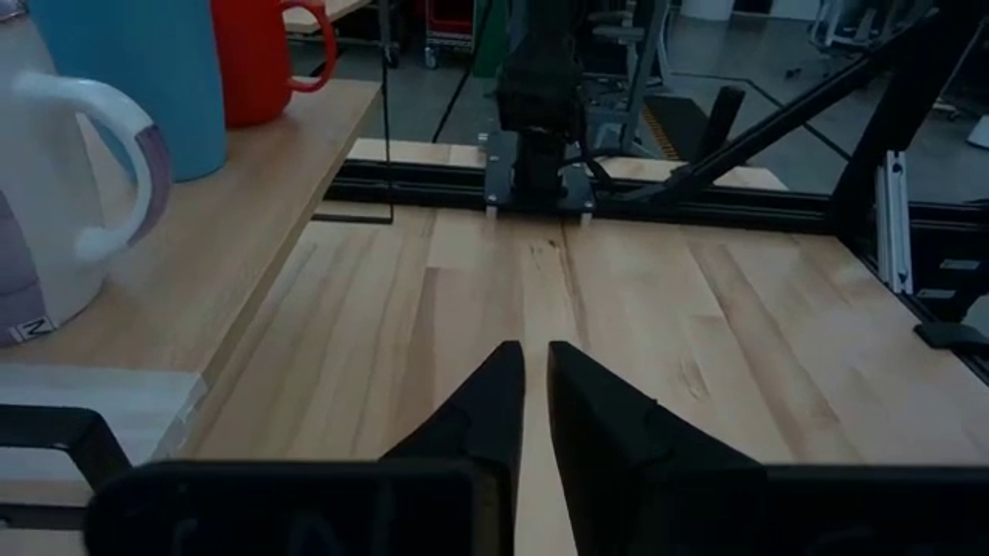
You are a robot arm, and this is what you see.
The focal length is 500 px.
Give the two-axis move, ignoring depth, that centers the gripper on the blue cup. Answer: Left by 181 mm, up by 81 mm
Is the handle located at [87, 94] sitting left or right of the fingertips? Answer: Left
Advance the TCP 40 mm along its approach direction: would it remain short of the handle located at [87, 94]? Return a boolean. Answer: True
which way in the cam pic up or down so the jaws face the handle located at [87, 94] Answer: Up
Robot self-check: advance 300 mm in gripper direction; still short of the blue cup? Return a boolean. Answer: False
